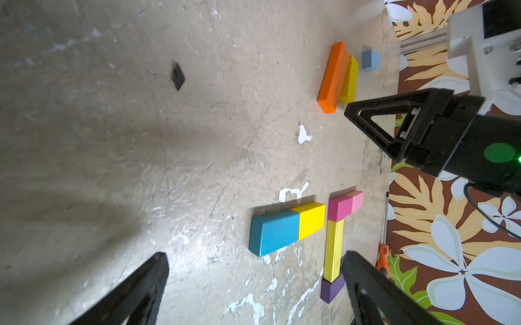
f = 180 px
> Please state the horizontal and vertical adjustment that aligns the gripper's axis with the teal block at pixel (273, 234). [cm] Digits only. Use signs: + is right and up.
(1.4, -4.8)
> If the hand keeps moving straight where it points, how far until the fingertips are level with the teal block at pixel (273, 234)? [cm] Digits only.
6.1
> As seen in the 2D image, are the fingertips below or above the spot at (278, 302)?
above
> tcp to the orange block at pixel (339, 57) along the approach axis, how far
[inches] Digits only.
8.4
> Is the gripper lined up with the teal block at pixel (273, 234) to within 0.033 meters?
no
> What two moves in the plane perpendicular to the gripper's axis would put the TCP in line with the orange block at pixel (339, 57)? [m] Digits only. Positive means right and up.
(0.108, 0.093)
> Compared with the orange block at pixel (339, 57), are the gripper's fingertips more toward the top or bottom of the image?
bottom
